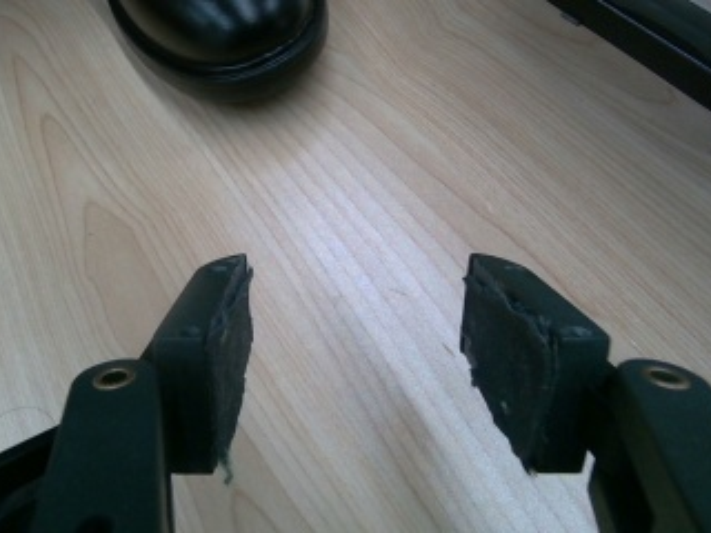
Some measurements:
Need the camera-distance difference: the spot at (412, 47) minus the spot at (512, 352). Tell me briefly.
by 14.1 cm

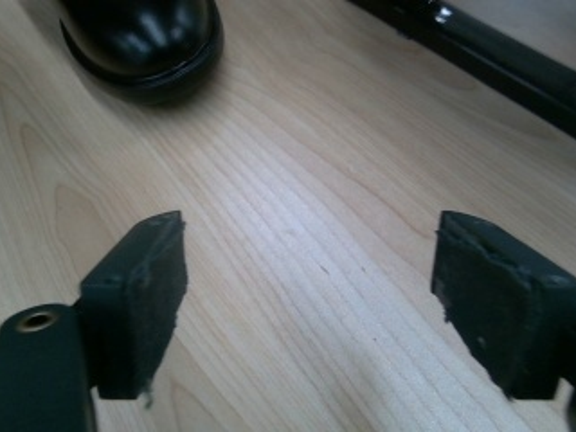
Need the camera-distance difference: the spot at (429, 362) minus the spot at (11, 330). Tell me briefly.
by 9.7 cm

